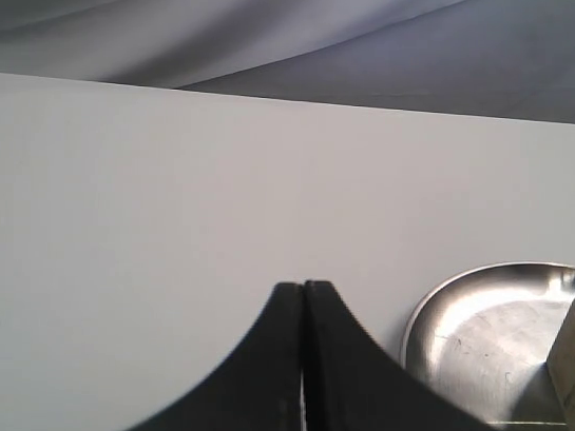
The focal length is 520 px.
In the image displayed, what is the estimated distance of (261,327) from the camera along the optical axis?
0.093 m

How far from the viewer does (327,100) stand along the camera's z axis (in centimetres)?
88.0

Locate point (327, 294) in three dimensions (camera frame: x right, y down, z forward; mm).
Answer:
(8, 17, 109)

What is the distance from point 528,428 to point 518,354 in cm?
5.2

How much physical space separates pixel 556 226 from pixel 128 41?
65.9 cm

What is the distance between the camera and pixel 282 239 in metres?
0.424

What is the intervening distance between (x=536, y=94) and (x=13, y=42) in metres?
0.843

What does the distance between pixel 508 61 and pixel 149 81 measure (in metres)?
0.577

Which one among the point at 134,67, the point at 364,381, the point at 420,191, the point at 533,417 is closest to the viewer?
the point at 364,381

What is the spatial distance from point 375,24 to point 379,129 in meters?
0.280

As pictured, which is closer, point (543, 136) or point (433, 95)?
point (543, 136)

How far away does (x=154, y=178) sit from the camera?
1.600 ft

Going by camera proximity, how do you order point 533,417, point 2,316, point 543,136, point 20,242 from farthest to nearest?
point 543,136 > point 20,242 > point 2,316 > point 533,417

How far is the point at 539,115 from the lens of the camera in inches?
34.82

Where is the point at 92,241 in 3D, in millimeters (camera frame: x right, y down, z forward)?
(-153, 20, 413)

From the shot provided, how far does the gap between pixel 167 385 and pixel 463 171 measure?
350 millimetres

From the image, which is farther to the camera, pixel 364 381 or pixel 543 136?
pixel 543 136

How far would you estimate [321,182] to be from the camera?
494 millimetres

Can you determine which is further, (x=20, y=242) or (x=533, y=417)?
(x=20, y=242)

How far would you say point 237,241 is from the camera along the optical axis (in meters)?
0.419

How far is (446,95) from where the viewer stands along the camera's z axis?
86.8 centimetres

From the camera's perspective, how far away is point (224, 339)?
0.340 meters

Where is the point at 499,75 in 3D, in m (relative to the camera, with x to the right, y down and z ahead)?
(0.346, -0.229, 0.840)
